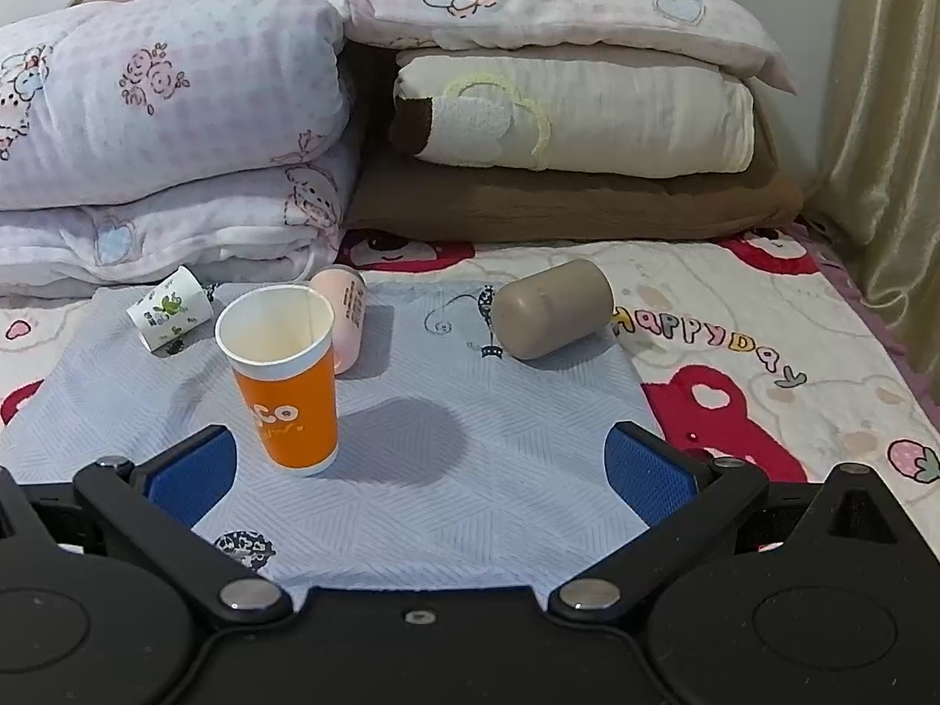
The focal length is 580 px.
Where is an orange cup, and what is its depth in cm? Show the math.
Location: (272, 333)
Edges: (236, 382), (334, 378)
Span in the image = sqrt((334 - 236)^2 + (382 - 378)^2) = 98 px
Physical span: about 6.9 cm
Distance from the camera = focal length * physical span / span in the image = 580 * 6.9 / 98 = 40.8 cm
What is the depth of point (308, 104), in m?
0.583
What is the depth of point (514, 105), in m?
0.652
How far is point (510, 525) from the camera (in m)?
0.401
